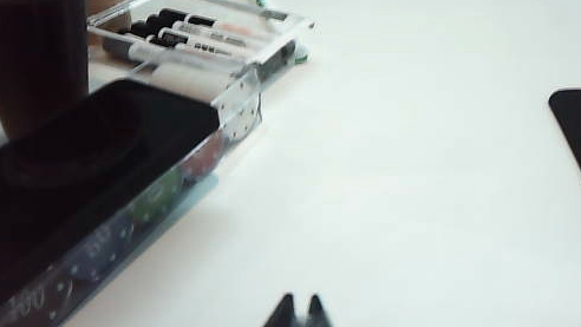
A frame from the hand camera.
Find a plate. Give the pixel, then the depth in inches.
Plate not visible
